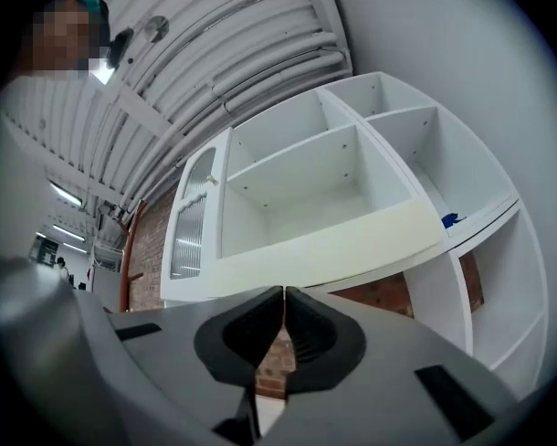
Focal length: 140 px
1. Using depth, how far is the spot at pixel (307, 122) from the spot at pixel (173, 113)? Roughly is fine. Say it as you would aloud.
one thousand two hundred thirty-one millimetres
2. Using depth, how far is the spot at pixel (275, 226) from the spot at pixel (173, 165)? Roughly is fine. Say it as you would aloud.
one thousand four hundred eighty millimetres
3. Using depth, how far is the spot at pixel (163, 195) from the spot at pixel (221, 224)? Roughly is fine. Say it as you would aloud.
one thousand nine hundred forty-two millimetres
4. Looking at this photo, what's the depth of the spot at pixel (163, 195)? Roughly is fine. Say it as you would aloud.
one thousand five hundred eighty-one millimetres
